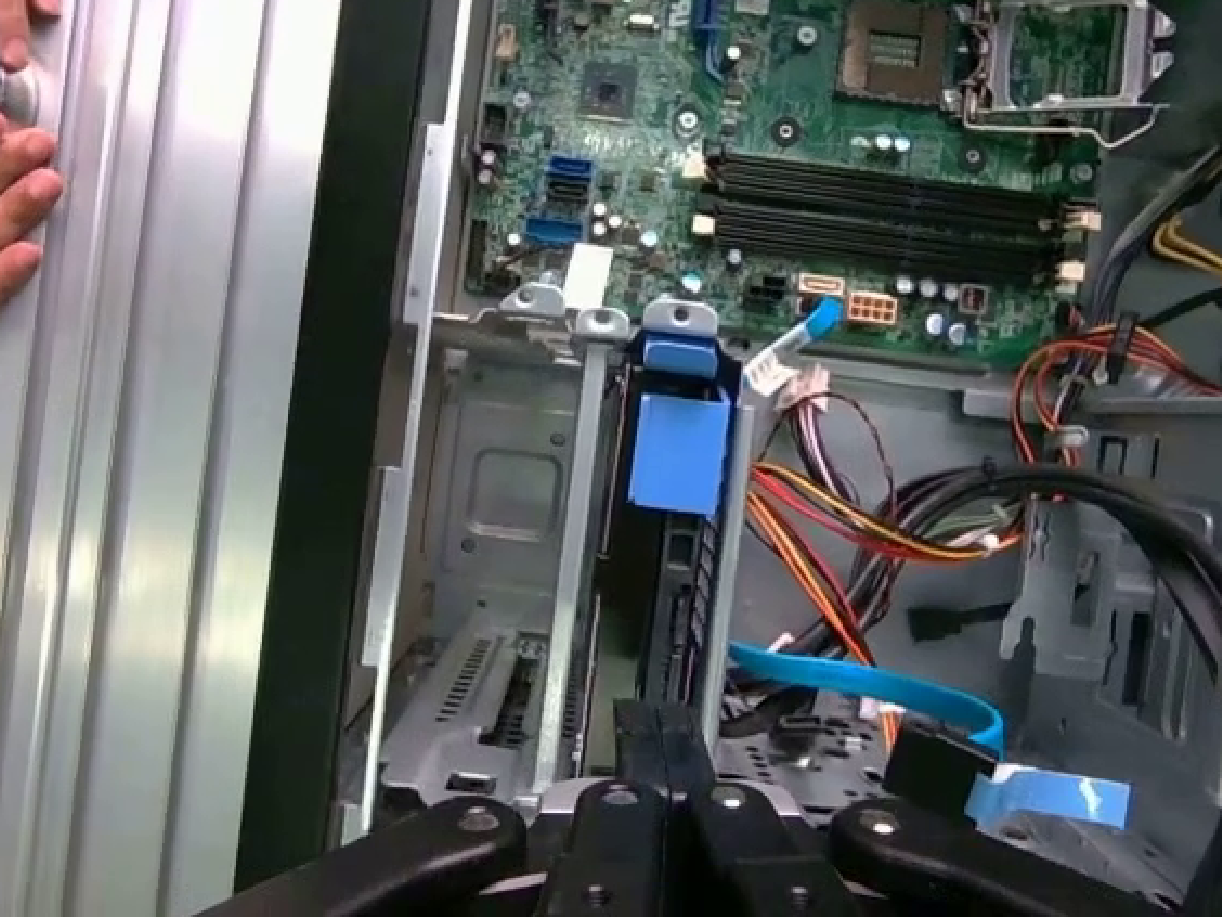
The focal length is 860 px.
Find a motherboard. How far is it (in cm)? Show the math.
Location: (776, 94)
Edge pixels: (490, 56), (1142, 132)
Span in the image = √((1142 − 490)² + (132 − 56)²) = 656 px
Physical span ≈ 24.9 cm
Distance from the camera = focal length × physical span ÷ span in the image = 860 × 24.9 ÷ 656 = 32.6 cm
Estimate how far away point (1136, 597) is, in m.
0.34
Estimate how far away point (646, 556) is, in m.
0.20
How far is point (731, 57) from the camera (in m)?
0.33
